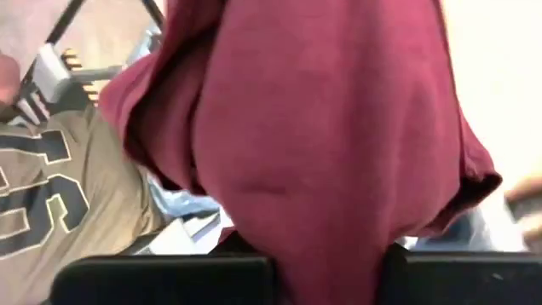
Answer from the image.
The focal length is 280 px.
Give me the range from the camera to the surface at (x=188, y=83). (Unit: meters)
0.086 m
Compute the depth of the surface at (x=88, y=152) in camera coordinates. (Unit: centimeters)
67.6 cm
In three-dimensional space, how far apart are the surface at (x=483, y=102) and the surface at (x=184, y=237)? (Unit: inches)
27.3 in
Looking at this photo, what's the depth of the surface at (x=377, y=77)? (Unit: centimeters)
7.3 cm
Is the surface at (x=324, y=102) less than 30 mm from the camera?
no
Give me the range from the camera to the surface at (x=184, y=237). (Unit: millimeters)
736 mm
